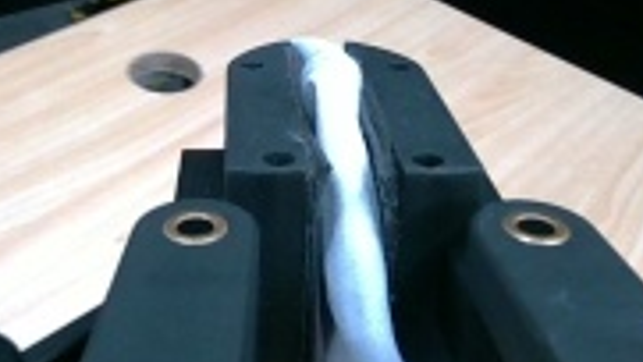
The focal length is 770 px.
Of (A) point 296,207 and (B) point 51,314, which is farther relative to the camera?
(B) point 51,314

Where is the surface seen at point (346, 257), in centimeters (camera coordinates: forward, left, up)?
(8.6, -0.3, -0.8)

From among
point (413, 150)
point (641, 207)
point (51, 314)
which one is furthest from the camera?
point (641, 207)

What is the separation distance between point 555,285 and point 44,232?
14.14 inches

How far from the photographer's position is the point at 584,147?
525mm

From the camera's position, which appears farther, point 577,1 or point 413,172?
point 577,1

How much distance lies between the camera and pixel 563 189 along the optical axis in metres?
0.487

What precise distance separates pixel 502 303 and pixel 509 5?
1.146 m

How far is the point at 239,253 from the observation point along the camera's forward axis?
0.228 ft

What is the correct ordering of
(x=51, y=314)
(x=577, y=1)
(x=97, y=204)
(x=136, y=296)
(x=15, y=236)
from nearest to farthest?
(x=136, y=296)
(x=51, y=314)
(x=15, y=236)
(x=97, y=204)
(x=577, y=1)

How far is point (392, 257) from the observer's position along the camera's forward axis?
8.4 cm

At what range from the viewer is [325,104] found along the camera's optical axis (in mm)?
100

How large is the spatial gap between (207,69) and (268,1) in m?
0.111

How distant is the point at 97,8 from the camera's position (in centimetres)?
154.1

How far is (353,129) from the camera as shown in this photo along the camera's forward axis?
0.097 meters

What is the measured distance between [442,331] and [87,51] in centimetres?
47.1

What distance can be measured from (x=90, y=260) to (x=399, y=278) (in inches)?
12.71

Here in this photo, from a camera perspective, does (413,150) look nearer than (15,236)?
Yes

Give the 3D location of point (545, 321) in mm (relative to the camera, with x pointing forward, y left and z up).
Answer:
(63, -17, -11)

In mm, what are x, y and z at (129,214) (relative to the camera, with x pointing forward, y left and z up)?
(408, 103, -18)

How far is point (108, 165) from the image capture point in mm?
432

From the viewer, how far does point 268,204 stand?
0.264ft
